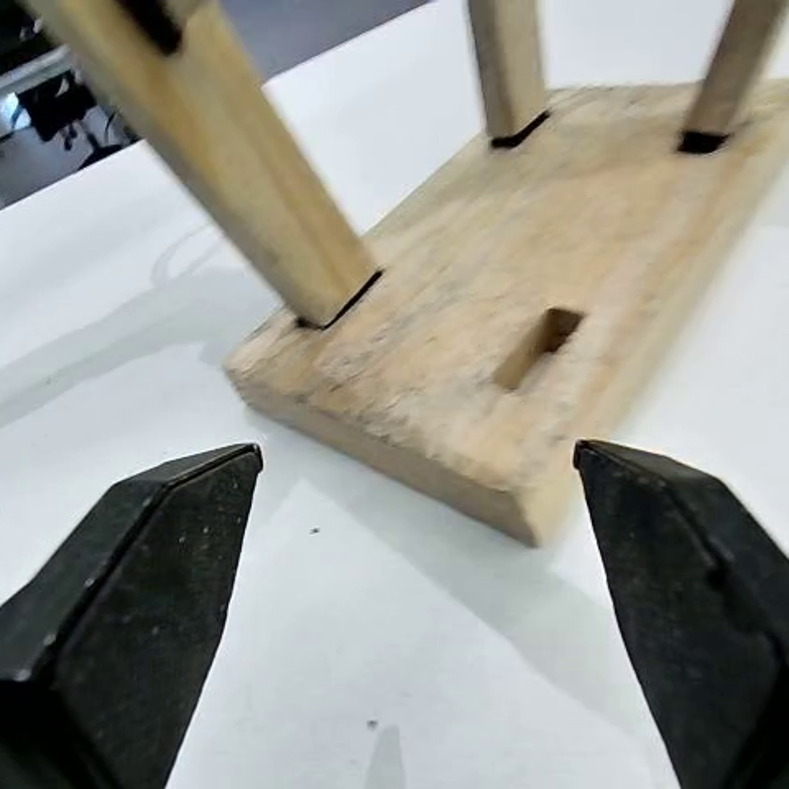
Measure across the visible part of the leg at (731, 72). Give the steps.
True span ≈ 1.6 cm
Opposite edges: (712, 64), (754, 83)
Apparent span = √((754 − 712)² + (83 − 64)²) = 46 px
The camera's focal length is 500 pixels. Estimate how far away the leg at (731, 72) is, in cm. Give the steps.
Depth = focal length × true span ÷ apparent span = 500 × 1.6 ÷ 46 = 17.4 cm
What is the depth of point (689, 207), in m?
0.179
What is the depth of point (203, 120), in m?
0.150
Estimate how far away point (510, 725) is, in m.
0.119
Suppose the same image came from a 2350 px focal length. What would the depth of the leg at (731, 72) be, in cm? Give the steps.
Depth = focal length × true span ÷ apparent span = 2350 × 1.6 ÷ 46 = 81.7 cm
